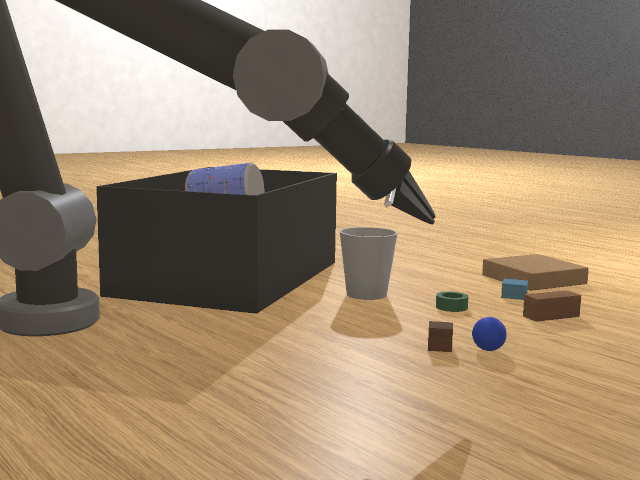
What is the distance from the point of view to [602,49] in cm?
437.6

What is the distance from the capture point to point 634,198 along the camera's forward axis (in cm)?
254.6

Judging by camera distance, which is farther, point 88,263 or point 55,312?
point 88,263

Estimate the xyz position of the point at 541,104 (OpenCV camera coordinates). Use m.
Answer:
(1.352, -0.827, 4.722)

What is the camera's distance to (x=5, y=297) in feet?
3.40

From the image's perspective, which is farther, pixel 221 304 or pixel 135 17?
pixel 221 304

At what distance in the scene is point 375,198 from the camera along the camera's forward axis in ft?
3.11

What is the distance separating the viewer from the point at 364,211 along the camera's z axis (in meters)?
2.14

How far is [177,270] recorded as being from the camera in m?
1.14

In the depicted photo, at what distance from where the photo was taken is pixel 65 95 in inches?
158.30

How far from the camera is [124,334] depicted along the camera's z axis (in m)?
1.00

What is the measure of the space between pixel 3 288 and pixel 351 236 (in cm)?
55.8

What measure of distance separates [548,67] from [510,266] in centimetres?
366.7

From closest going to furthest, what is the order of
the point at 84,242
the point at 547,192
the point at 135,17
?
the point at 135,17 → the point at 84,242 → the point at 547,192

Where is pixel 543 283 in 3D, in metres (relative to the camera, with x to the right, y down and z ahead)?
(0.370, 0.072, 1.280)

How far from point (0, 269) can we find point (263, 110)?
2.390 feet

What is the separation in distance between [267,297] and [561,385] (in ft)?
1.50
